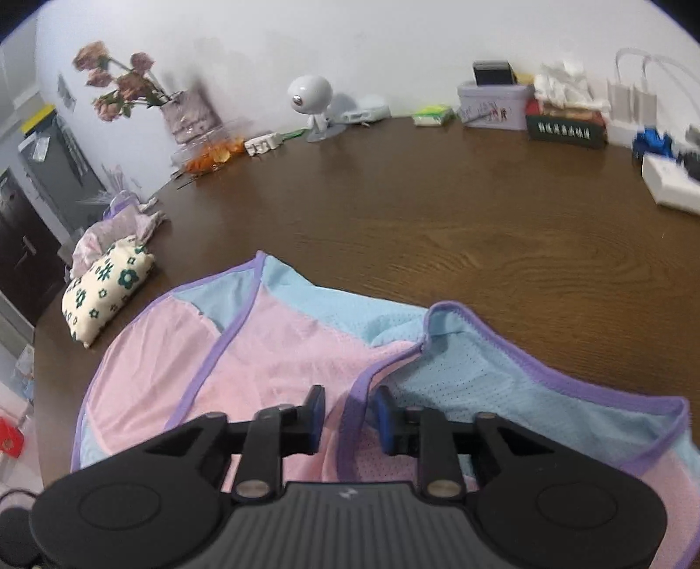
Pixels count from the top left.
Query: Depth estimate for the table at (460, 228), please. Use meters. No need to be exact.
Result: The camera is 0.25 m from the table at (460, 228).
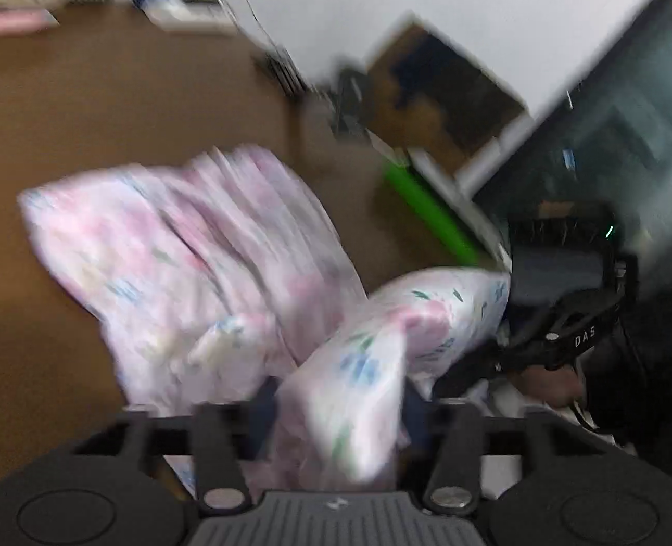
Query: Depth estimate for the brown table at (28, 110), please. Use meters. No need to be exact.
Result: The camera is 0.25 m from the brown table at (28, 110).
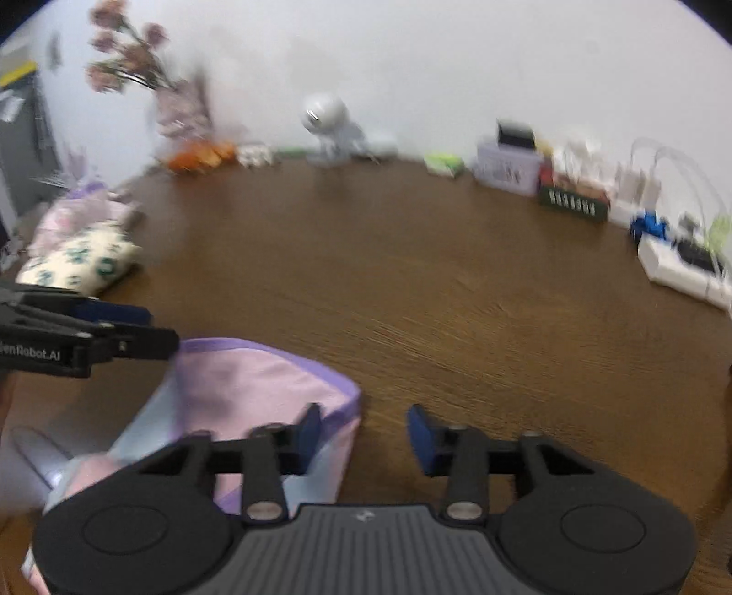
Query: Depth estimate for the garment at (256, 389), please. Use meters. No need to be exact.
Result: The camera is 0.21 m from the garment at (256, 389).
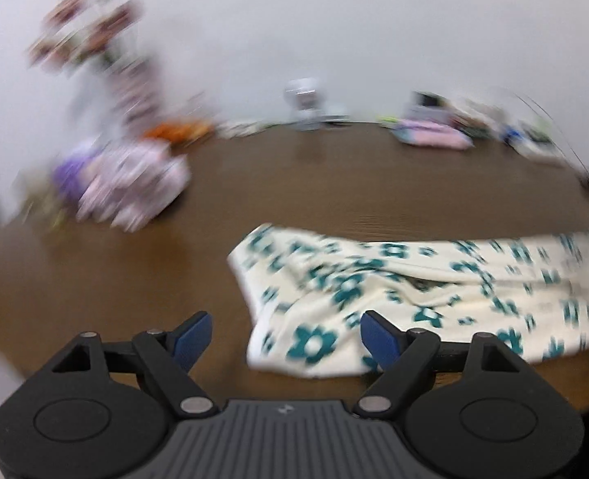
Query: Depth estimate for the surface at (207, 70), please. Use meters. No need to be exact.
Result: The camera is 0.75 m from the surface at (207, 70).
